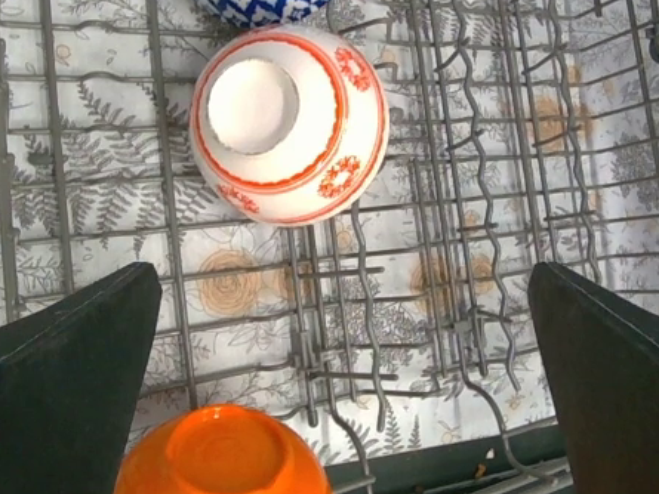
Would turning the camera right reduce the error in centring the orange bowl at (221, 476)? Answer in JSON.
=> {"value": "no"}
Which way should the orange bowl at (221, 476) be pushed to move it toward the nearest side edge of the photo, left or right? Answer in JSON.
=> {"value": "left"}
